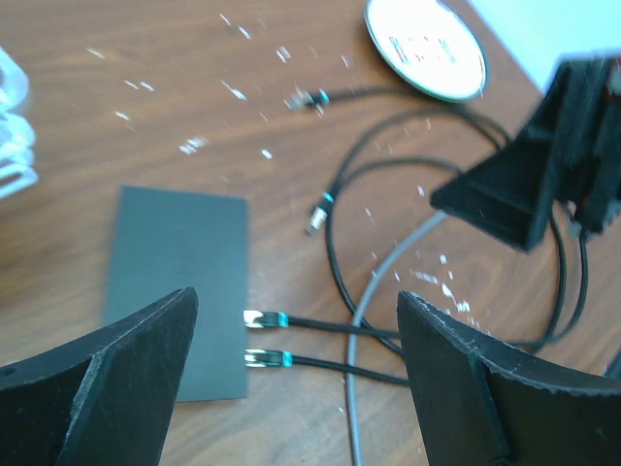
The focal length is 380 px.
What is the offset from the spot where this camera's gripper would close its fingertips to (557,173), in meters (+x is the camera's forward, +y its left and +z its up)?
(0.042, -0.130, 0.056)

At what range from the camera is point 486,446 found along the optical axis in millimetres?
75

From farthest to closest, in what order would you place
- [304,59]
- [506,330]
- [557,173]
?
1. [304,59]
2. [506,330]
3. [557,173]

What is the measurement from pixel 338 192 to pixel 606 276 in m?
0.395

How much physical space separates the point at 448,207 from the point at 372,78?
295 mm

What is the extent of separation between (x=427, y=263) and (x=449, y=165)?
0.480 ft

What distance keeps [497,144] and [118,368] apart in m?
0.551

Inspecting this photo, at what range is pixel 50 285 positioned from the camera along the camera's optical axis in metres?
0.269

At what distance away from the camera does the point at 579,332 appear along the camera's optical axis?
44.0 centimetres

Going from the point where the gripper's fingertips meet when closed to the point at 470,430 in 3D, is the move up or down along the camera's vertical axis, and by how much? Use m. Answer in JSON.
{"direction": "down", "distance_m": 0.019}

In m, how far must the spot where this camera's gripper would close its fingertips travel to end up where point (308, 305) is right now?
0.188

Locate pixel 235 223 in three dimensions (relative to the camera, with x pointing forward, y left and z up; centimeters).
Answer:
(31.1, 6.7, 1.0)

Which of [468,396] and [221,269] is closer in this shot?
[468,396]

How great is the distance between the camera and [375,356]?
336 millimetres

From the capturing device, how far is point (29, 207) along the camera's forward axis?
0.932 feet

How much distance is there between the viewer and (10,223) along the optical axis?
0.903 ft

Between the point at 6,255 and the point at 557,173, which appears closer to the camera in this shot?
the point at 557,173

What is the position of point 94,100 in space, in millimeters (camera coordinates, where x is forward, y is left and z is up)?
(337, 200, 122)

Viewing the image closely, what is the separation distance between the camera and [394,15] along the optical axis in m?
0.546

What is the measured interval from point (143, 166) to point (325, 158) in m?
0.179

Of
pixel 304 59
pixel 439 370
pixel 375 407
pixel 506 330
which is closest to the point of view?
pixel 439 370

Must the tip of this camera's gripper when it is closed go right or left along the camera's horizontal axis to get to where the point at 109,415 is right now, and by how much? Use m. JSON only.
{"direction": "left", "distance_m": 0.038}

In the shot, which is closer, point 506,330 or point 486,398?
point 486,398

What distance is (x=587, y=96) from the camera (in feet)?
0.555

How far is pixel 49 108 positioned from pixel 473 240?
44.0 cm

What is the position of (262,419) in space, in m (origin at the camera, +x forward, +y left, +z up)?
(0.284, 0.041, -0.139)

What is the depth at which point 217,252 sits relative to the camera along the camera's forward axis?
0.974 ft
